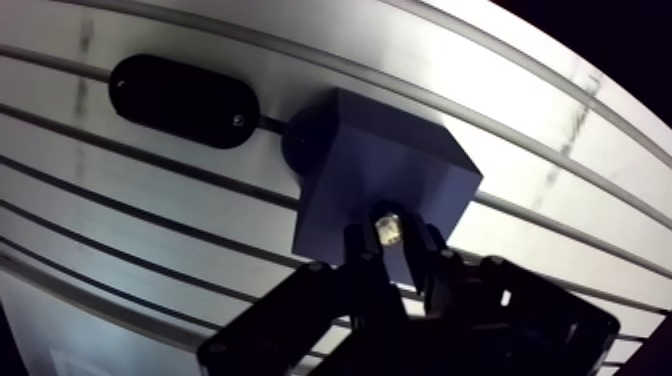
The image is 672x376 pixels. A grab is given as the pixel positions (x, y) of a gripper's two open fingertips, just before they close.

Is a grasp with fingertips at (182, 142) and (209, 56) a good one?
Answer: Yes

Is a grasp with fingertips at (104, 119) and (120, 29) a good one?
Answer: No

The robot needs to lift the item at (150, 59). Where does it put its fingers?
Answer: [[168, 140], [189, 48]]

